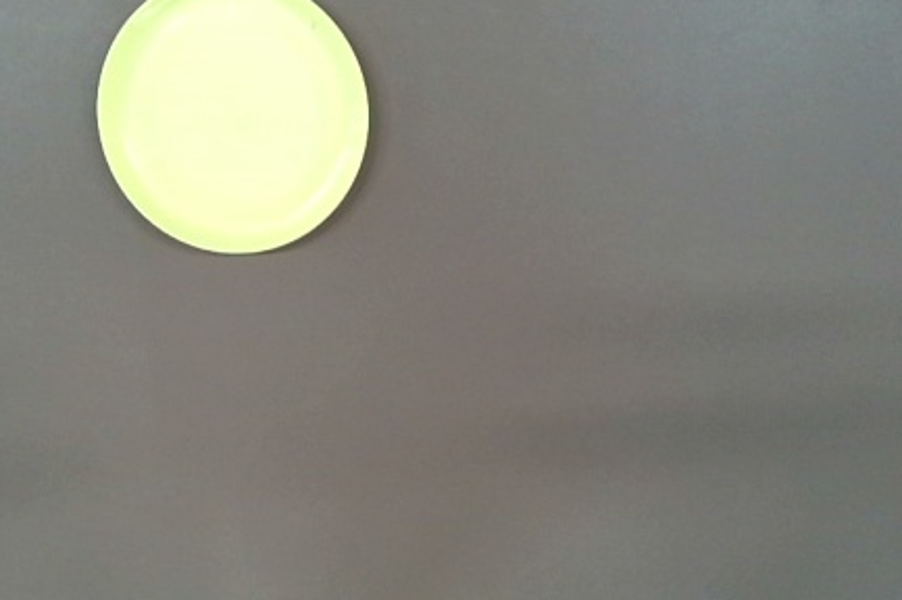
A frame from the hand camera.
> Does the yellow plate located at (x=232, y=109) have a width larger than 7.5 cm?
Yep
